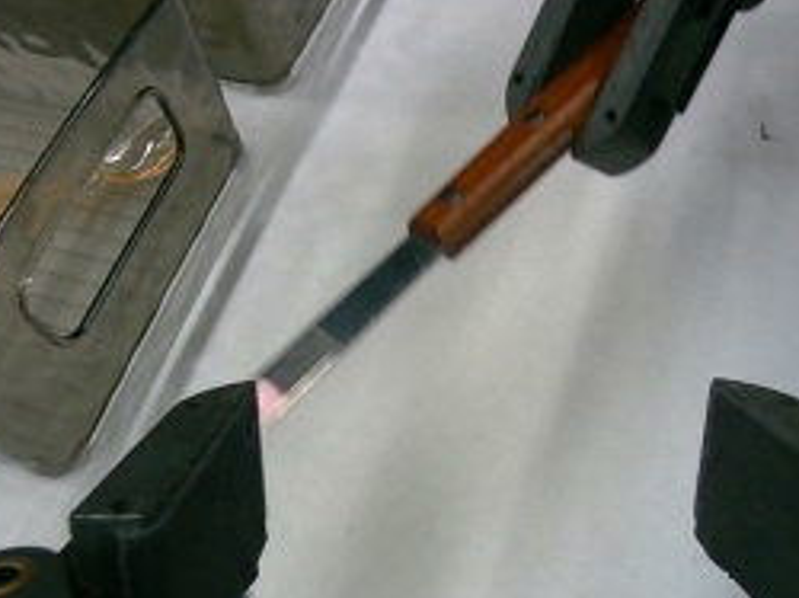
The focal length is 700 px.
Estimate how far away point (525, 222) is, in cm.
25.7
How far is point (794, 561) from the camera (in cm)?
8.0
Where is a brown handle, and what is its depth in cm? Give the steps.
Pixel: (538, 135)
Endpoints: (518, 114), (559, 155)
Span in the image = sqrt((559 - 518)^2 + (155 - 114)^2) = 58 px
Actual span: about 1.3 cm
Distance = focal length * actual span / span in the image = 700 * 1.3 / 58 = 15.7 cm
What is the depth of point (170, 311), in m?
0.25
